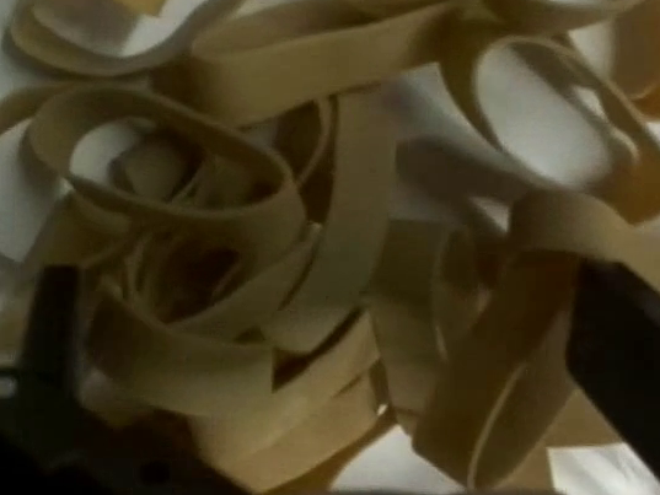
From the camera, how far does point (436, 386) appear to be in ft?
0.582

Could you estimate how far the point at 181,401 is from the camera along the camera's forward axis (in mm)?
161

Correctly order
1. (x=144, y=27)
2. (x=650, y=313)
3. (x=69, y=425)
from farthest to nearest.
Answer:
(x=144, y=27) → (x=650, y=313) → (x=69, y=425)

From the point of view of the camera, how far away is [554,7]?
16.6 cm

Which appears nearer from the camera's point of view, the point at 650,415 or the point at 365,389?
the point at 650,415

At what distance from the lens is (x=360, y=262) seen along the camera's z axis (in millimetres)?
173

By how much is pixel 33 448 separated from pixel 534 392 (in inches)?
4.06

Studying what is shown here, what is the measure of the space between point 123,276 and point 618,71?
102 mm

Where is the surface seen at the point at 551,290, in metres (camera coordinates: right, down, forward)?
(0.038, 0.007, 0.170)

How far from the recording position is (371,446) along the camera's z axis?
196 millimetres

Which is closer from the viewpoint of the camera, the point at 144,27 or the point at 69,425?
the point at 69,425

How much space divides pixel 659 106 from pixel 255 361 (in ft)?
0.300

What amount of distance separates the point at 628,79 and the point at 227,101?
7.7 centimetres

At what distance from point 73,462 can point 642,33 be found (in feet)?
0.447

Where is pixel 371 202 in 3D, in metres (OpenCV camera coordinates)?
(0.007, -0.009, 0.172)

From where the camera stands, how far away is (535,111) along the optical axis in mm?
182

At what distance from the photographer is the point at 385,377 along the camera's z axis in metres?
0.186

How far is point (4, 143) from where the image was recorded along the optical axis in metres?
0.173

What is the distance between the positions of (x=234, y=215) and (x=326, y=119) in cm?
2.7

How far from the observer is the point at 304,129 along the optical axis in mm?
173

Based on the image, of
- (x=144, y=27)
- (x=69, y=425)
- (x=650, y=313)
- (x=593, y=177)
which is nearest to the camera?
(x=69, y=425)

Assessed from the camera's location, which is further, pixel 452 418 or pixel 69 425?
pixel 452 418

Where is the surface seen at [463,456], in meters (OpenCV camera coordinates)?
(0.024, 0.038, 0.176)
